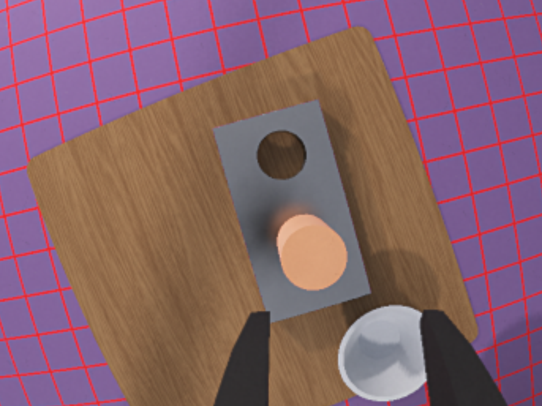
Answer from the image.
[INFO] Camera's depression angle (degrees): 85
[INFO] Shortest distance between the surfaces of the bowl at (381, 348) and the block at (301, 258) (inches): 0.6
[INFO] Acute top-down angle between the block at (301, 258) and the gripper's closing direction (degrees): 73
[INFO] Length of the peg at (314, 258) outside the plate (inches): 2.7
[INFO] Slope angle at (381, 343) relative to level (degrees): 0
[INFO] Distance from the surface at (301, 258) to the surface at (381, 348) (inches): 6.3
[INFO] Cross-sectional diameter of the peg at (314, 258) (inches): 1.7
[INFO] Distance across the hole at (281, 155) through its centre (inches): 1.6
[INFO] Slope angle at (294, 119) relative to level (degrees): 0
